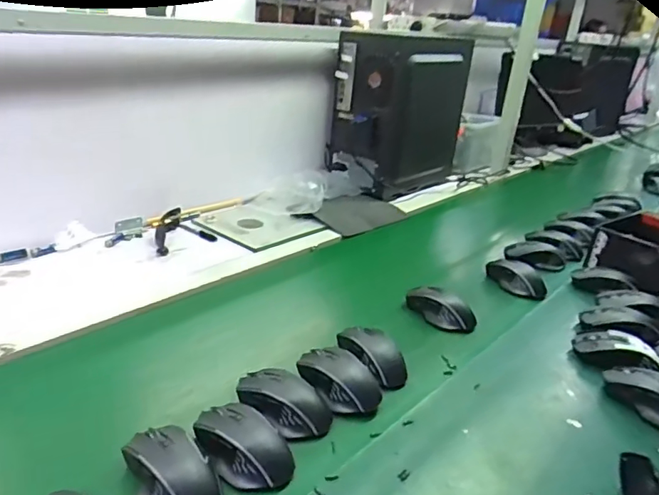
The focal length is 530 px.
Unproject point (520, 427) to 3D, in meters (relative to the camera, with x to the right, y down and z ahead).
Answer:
(0.221, 0.209, 0.635)

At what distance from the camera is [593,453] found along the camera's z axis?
59.1 centimetres

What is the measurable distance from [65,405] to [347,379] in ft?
1.34

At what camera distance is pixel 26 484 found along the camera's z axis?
699 mm

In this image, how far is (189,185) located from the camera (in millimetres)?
1127

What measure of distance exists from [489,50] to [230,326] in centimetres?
139.3

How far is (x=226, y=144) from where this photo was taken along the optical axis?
3.744ft

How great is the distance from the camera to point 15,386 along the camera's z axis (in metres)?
0.70

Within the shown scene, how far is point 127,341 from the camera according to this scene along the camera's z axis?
75.8 centimetres

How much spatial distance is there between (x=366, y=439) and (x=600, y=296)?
535mm

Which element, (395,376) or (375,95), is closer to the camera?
(395,376)

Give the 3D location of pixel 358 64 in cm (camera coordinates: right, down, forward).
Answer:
(6.6, -42.1, 122.9)

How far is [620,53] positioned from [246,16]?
1.39m

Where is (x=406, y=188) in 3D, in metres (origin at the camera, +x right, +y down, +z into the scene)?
(0.197, -0.153, 1.391)

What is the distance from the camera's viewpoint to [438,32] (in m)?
1.63

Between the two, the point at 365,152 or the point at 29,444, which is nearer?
the point at 29,444

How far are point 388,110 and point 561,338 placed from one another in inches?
25.56

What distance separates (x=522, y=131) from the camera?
1.96m

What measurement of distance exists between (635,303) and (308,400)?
1.942 ft

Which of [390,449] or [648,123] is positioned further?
[648,123]

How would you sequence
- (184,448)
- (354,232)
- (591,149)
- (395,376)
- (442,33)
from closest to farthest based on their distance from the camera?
(184,448)
(395,376)
(354,232)
(442,33)
(591,149)

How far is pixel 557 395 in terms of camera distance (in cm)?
68.9

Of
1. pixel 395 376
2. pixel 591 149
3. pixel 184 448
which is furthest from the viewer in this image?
pixel 591 149
